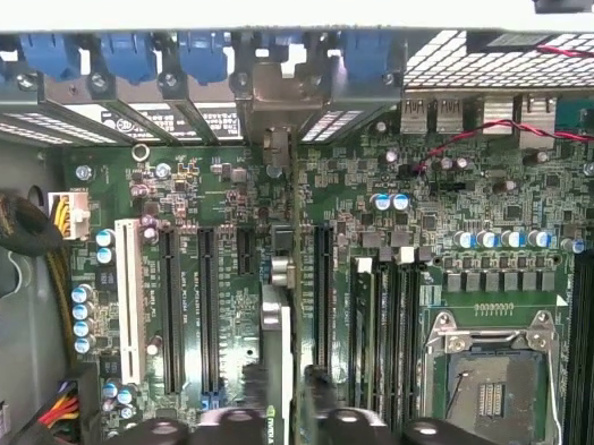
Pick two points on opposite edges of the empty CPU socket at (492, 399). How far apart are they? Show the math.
True span ≈ 5.4 cm
Endpoints: (449, 399), (544, 399)
Span in the image = 544 - 449 = 95 px
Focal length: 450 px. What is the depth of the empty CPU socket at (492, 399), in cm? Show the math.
Depth = focal length · true span / span in the image = 450 · 5.4 / 95 = 25.6 cm
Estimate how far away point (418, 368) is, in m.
0.24
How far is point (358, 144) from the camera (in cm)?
23.3
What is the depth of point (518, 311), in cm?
24.3
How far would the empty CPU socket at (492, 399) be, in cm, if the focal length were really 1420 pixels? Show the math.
Depth = focal length · true span / span in the image = 1420 · 5.4 / 95 = 80.7 cm
